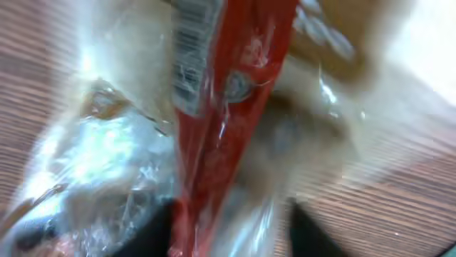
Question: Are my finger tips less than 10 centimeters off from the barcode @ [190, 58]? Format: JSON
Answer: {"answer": true}

